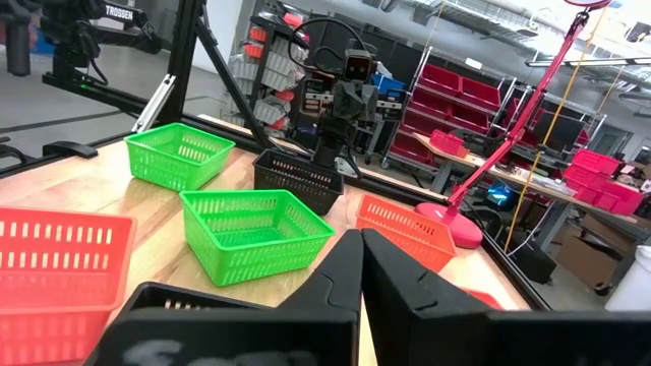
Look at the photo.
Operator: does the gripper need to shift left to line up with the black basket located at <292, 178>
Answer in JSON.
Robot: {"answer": true}
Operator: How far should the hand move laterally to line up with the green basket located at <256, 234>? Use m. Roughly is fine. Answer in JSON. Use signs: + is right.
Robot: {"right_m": -0.10}
